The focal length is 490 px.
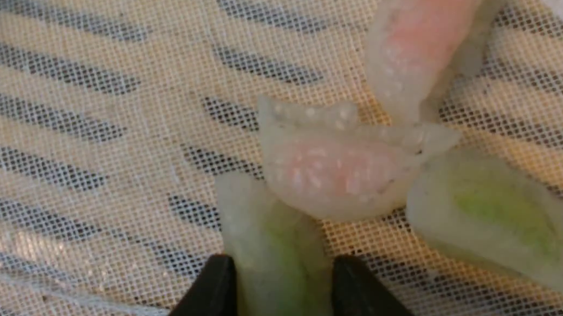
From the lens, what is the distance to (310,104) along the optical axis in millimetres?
123

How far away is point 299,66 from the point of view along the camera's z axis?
0.124m

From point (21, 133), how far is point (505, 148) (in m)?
0.123

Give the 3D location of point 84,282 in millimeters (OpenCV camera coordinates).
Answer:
(-51, 32, 126)

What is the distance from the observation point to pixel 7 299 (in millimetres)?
126

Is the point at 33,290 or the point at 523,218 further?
the point at 33,290

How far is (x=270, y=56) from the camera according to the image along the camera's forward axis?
12.5 cm

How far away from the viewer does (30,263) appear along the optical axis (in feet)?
0.418

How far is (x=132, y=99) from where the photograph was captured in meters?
0.128

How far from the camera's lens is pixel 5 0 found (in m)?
0.135

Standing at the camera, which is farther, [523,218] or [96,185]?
[96,185]

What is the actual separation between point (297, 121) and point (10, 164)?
78 millimetres

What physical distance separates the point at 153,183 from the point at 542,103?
9.6 cm

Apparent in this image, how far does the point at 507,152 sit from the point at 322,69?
48 millimetres

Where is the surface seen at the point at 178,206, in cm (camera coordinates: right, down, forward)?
(-2.6, 1.2, 12.4)

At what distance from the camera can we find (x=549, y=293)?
4.43 inches

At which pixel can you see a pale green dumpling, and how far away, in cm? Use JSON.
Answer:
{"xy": [273, 233], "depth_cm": 11.3}
